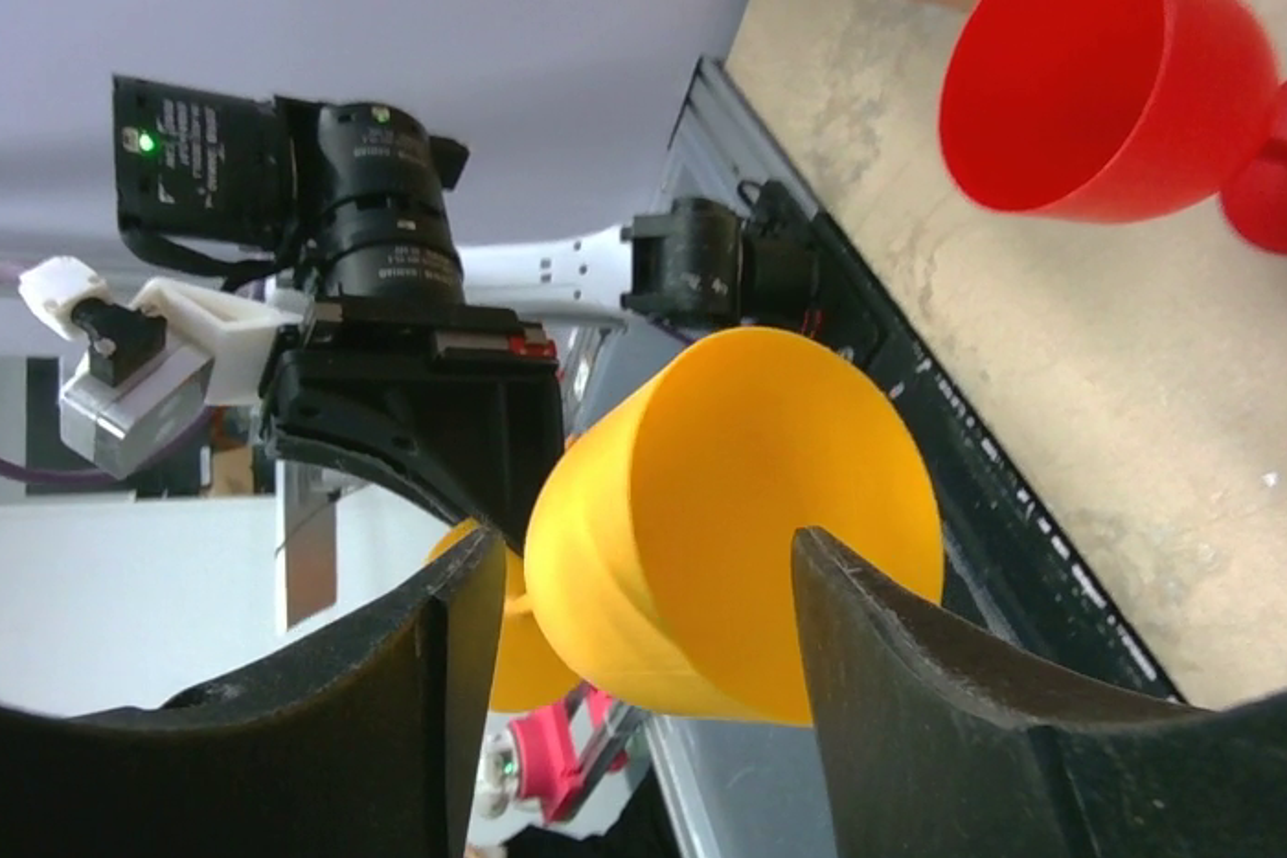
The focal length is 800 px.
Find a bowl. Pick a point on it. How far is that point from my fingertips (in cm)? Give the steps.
Where the fingertips would meet: at (647, 535), depth ≈ 15.0 cm
Bowl: at (727, 533), depth ≈ 15.4 cm
Ahead = object depth - fingertip depth = 15.4 - 15.0 = 0.4 cm
Right of the fingertips ≈ 1.5 cm
Down from the fingertips ≈ 0.0 cm
Total distance = sqrt(ahead^2 + right^2 + down^2) = sqrt(0.4^2 + 1.5^2 + 0.0^2) = 1.6 cm
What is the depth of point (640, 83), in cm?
76.9
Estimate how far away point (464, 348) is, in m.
0.290
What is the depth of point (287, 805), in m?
0.060
